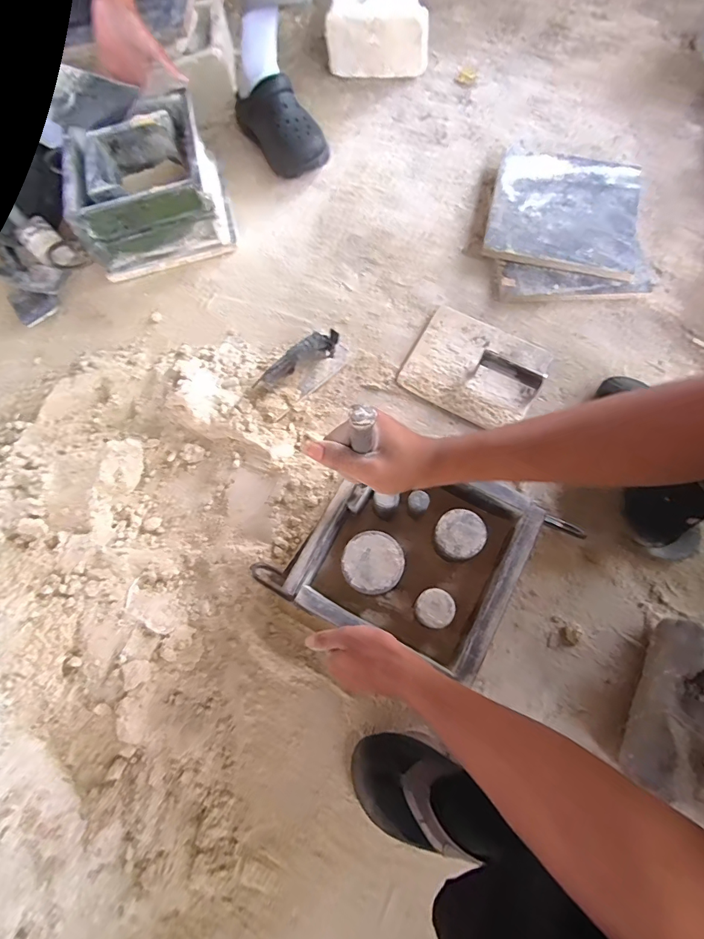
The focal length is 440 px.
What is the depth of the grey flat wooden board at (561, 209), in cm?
77.4
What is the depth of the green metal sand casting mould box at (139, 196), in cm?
77.3
